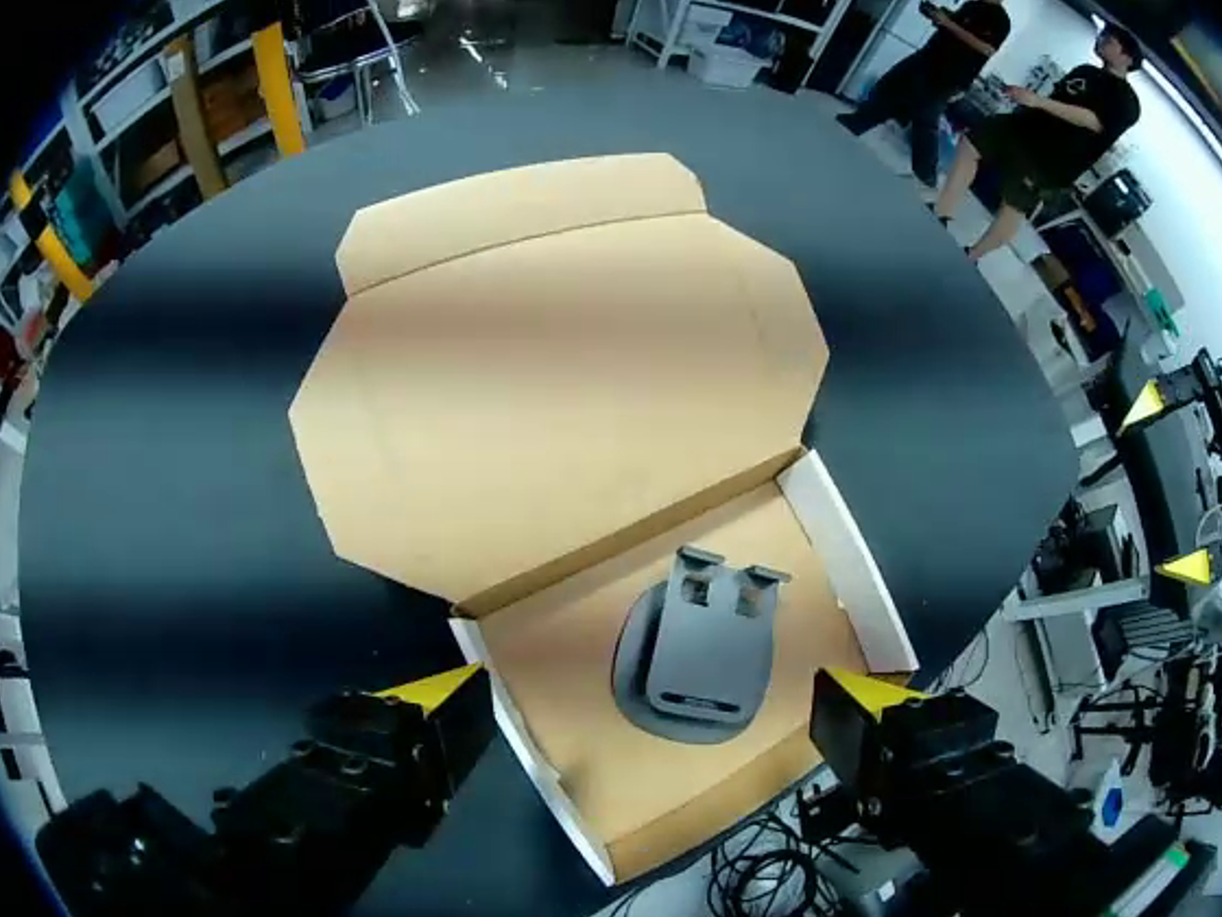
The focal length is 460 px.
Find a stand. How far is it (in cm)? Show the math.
Position in the image: (708, 649)
Opposite edges: (623, 626), (770, 668)
Apparent size = √((770 - 623)² + (668 - 626)²) = 153 px
Physical size ≈ 7.6 cm
Distance = focal length · physical size / apparent size = 460 · 7.6 / 153 = 22.8 cm
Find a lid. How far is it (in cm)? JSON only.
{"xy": [550, 367], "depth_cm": 18.2}
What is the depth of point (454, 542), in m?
0.17
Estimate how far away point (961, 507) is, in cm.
30.7
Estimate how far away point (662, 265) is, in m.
0.20
